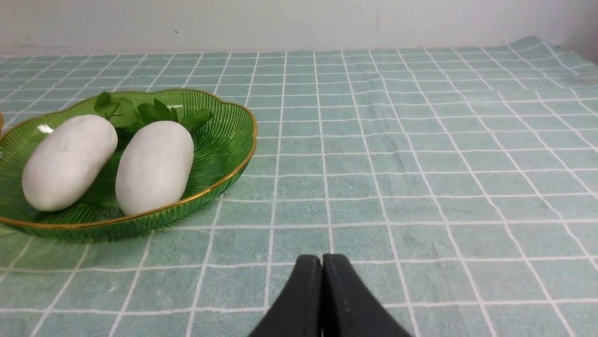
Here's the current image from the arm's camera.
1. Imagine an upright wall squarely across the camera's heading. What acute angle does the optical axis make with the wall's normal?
33°
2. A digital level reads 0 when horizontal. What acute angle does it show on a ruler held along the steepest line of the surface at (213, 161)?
5°
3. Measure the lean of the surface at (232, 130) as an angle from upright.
47°
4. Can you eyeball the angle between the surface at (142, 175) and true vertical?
65°
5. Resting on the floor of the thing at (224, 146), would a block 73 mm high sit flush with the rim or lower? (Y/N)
N
